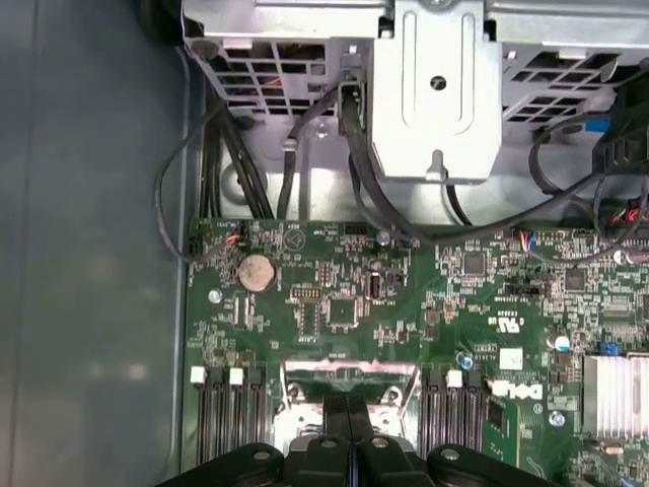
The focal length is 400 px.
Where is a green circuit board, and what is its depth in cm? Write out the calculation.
Location: (302, 298)
Edges: (185, 343), (582, 359)
Size in pixels = sqrt((582 - 185)^2 + (359 - 343)^2) = 397 px
True size ≈ 22.5 cm
Depth = focal length * true size / size in pixels = 400 * 22.5 / 397 = 22.7 cm
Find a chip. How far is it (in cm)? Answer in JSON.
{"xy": [575, 276], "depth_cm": 22.7}
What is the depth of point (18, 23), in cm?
10.6
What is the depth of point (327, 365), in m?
0.23
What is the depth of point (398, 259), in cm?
22.8
